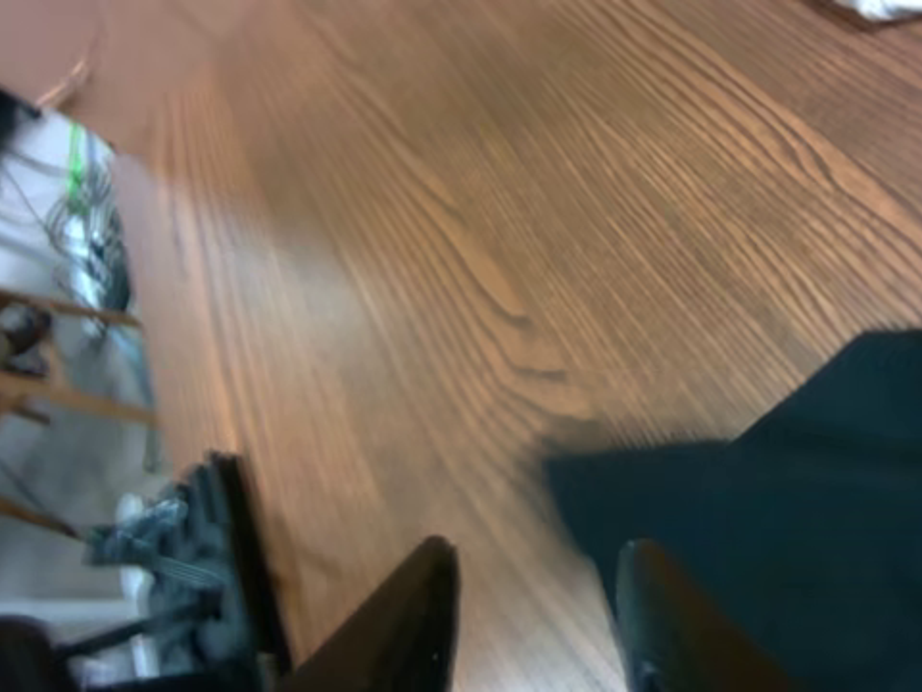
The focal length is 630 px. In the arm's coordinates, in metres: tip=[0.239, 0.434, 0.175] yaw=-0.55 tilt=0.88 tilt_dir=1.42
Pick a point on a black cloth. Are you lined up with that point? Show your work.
Black cloth: at (915, 529)
Where the gripper would land, going straight down: (728, 577)
Error right in the picture ≈ 0.068 m
Error up in the picture ≈ 0.017 m
Picture right, in the arm's axes = (cos(yaw), sin(yaw)) = (cos(-0.55), sin(-0.55)) = (0.853, -0.523)
Picture up, in the arm's axes = (-sin(yaw), cos(yaw)) = (0.523, 0.853)
Move = error right * picture right + error up * picture up = 0.068 * (0.853, -0.523) + 0.017 * (0.523, 0.853) = (0.067, -0.021) m
New position = tip + move = (0.239, 0.434) + (0.067, -0.021) = (0.306, 0.413) m
Distance to move = sqrt(0.067^2 + (-0.021)^2) = 0.070 m
Lined up (within 0.02 m)? 0.070 >= 0.02, so no
